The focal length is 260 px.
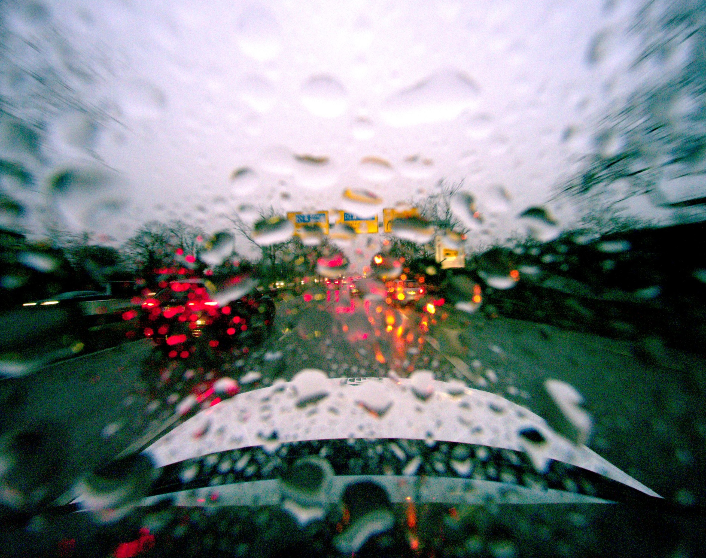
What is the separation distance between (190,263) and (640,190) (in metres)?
65.8

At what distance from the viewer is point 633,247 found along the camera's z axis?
13.2 m

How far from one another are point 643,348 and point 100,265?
51.4 m

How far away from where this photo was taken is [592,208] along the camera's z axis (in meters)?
12.9

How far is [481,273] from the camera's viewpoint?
21.1 m

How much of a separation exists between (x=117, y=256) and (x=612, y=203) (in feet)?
182

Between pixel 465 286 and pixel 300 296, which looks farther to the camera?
pixel 300 296

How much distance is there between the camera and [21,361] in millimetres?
5015

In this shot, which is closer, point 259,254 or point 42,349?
point 42,349

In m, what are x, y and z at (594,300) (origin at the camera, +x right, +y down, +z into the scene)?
(8.09, 0.77, 9.05)

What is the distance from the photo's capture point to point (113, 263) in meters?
37.2

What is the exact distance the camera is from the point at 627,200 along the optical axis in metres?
13.7

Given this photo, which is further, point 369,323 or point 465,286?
point 369,323

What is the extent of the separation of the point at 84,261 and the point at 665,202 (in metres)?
53.6

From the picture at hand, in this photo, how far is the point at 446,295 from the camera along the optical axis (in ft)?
59.1

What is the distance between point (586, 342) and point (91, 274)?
52.2 metres

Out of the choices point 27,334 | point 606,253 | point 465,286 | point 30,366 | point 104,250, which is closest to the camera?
point 30,366

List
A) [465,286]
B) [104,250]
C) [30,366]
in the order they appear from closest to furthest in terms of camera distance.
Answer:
[30,366] → [465,286] → [104,250]

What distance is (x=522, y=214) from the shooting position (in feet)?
63.9

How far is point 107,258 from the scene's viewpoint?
37.9 meters

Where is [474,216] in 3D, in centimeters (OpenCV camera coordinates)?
(922, -475, 2093)

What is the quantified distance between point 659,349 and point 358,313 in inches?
688

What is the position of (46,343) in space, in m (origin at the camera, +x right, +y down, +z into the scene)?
(-7.88, 1.64, 6.68)
